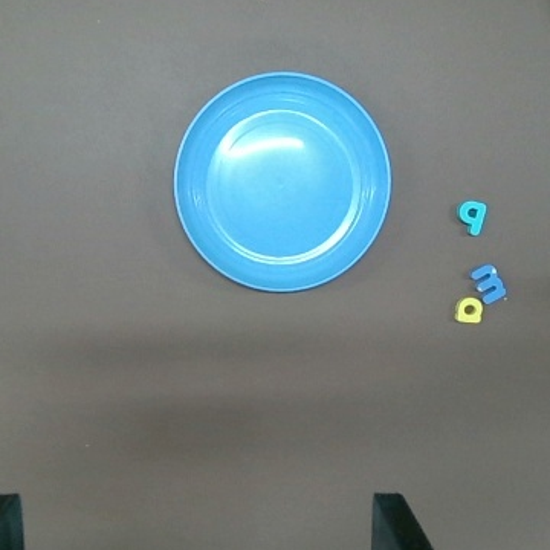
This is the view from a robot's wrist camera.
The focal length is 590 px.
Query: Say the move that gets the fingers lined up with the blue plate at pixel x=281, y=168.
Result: 51 mm to the right, 134 mm up
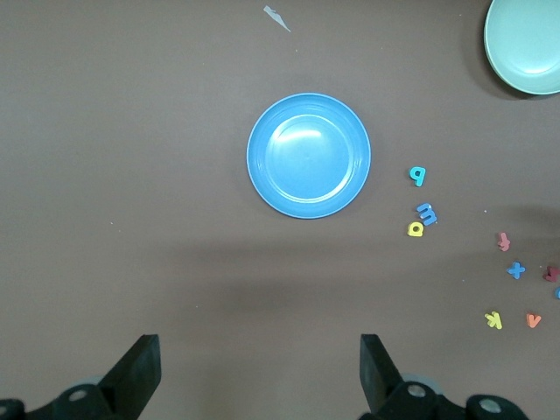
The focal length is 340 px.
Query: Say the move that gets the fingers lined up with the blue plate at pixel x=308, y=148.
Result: 51 mm to the right, 134 mm up
